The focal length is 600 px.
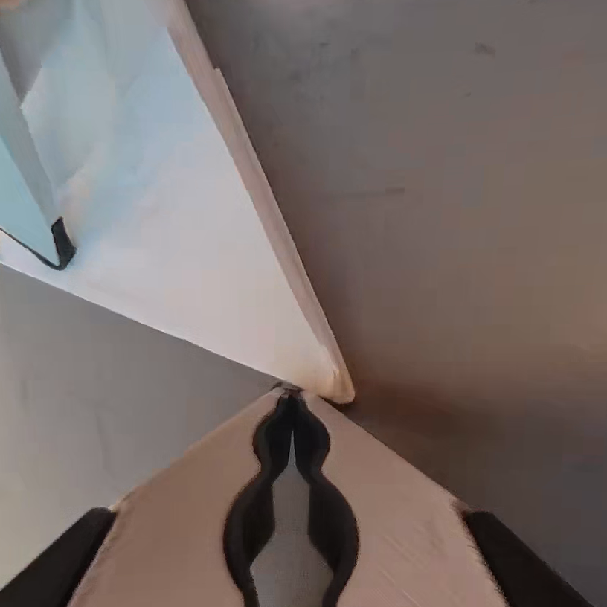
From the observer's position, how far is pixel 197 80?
0.198 m

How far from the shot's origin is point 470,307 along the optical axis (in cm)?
14.4

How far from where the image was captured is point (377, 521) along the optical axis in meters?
0.090

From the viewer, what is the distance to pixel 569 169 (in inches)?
5.70

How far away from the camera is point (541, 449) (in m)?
0.127

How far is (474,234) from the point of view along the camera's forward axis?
0.489ft

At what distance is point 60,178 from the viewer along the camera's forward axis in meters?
0.212

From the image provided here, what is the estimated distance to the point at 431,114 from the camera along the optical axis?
0.536ft

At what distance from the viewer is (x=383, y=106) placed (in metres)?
0.169
